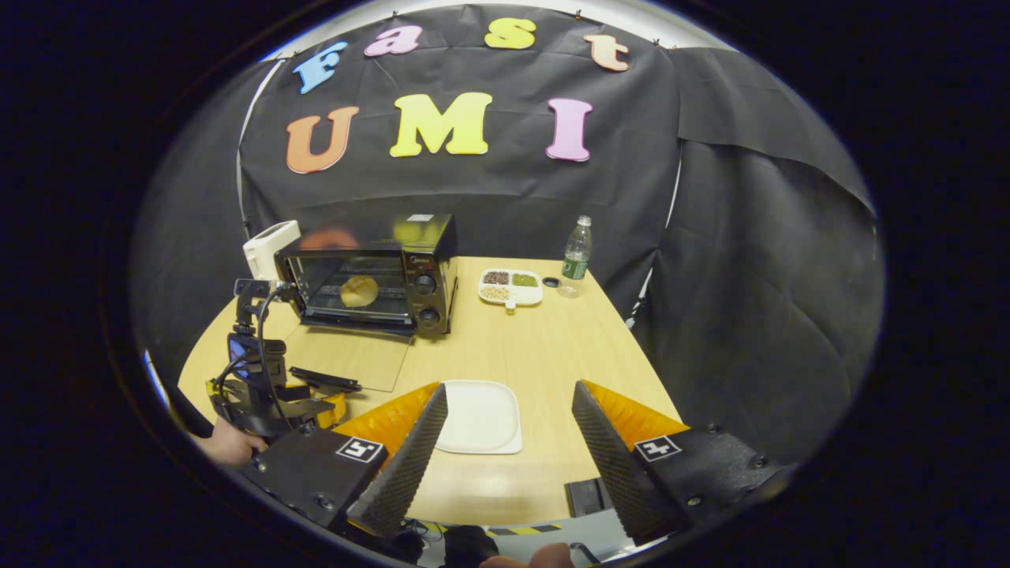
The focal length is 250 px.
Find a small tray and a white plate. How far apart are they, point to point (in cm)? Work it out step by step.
Small tray: pixel (524, 294), depth ≈ 59.6 cm
White plate: pixel (482, 431), depth ≈ 29.8 cm
Difference in the image plane ≈ 22.1 cm
Depth difference = 59.6 − 29.8 = 29.8 cm
Total distance = √(difference in the image plane² + depth difference²) = √(22.1² + 29.8²) = 37.1 cm
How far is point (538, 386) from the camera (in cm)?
37.7
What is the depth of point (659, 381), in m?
0.374
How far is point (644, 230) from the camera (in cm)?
90.3
